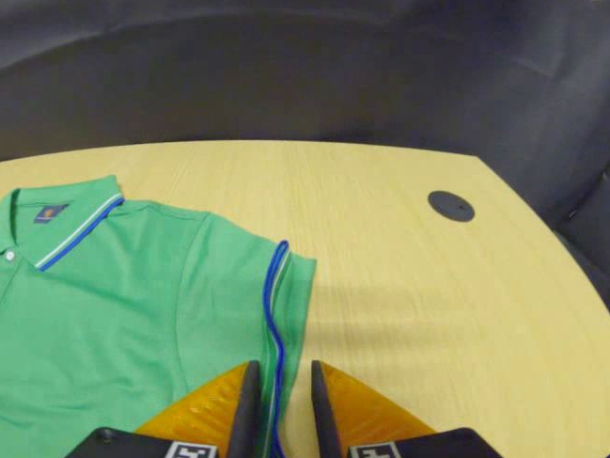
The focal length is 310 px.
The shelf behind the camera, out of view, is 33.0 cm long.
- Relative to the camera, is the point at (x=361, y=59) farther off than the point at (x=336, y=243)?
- Yes.
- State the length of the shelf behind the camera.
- The shelf behind the camera is 33.0 cm long.
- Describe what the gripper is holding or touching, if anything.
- The gripper's fingers are open around the end of the green shirt's sleeve, and it doesn't seem to have a firm hold on anything.
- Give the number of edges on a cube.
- 12 edges
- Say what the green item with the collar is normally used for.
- wearing on the upper body
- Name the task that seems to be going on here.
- folding or arranging a shirt
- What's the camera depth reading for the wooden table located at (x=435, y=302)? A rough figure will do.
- Around 8 in.
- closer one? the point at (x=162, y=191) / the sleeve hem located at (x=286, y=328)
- The sleeve hem located at (x=286, y=328).
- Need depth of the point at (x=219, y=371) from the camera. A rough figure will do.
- Around 6 in.
